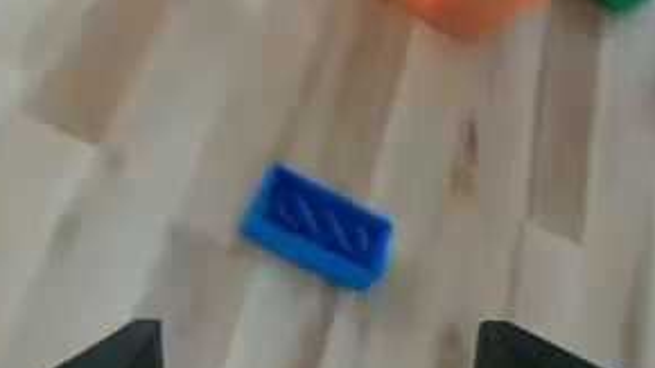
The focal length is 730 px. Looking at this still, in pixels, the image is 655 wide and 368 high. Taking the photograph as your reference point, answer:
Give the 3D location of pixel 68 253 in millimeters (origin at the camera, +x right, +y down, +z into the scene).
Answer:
(-110, 30, 302)

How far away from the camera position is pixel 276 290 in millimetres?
336

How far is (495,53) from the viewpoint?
1.541 ft

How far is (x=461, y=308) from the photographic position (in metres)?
0.375

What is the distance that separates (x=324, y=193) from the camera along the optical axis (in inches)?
13.45

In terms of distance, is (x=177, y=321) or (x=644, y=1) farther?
(x=644, y=1)

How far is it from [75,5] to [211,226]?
0.131 m

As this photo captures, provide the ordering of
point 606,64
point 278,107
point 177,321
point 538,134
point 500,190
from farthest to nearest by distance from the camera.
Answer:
point 606,64 → point 538,134 → point 500,190 → point 278,107 → point 177,321

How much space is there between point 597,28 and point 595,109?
72mm

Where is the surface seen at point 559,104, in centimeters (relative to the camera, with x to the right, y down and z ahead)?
(14.3, -4.8, 47.3)

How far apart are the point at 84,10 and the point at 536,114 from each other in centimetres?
27.0

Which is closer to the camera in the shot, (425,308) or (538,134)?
(425,308)

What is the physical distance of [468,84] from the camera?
1.467ft

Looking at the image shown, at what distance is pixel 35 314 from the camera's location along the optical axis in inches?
11.24

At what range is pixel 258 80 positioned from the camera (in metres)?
0.384

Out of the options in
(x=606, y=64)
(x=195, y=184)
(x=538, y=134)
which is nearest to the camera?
(x=195, y=184)

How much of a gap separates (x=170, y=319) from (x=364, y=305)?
0.096 metres

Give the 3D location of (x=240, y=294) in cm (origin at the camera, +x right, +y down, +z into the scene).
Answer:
(-4.0, 5.0, 32.8)

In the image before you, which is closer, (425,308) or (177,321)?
(177,321)

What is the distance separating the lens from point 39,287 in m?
0.291

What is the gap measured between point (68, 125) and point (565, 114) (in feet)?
0.992

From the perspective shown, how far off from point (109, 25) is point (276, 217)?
13.0 centimetres

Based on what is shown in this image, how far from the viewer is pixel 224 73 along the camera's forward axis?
378mm
